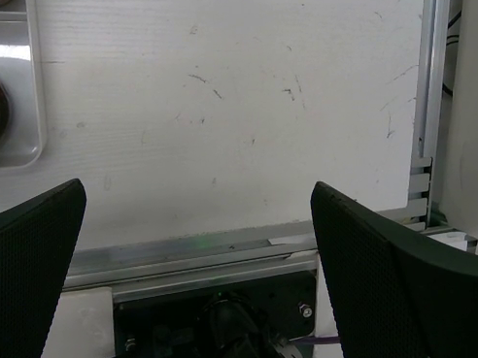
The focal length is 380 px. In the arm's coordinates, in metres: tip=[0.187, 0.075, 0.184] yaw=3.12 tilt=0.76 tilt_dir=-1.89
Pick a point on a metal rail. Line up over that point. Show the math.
Metal rail: at (193, 249)
Where the gripper would land: (149, 133)
Gap right in the image ≈ 0.042 m
Gap up in the image ≈ -0.116 m
Image right, in the arm's axes = (cos(yaw), sin(yaw)) = (cos(3.12), sin(3.12)) = (-1.000, 0.022)
Image up, in the arm's axes = (-sin(yaw), cos(yaw)) = (-0.022, -1.000)
Move = gap right · image right + gap up · image up = 0.042 · (-1.000, 0.022) + (-0.116) · (-0.022, -1.000) = (-0.039, 0.117) m
Goal = tip + move = (0.187, 0.075) + (-0.039, 0.117) = (0.148, 0.192) m
Length of the move = √((-0.039)² + 0.117²) = 0.123 m
Already lined up (within 0.02 m)? 0.123 ≥ 0.02, so no
